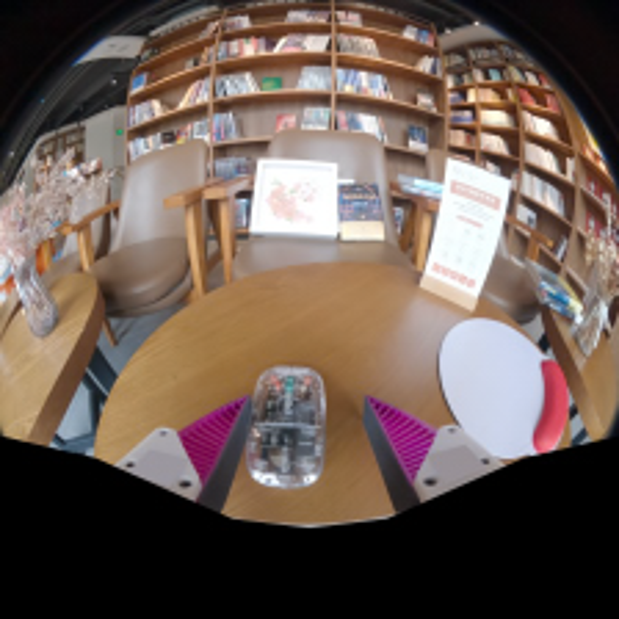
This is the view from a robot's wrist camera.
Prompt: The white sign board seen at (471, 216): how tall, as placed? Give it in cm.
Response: 21.0

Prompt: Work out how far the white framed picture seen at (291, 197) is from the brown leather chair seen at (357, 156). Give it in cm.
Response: 31.6

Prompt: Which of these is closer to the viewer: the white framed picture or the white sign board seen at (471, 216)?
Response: white sign board

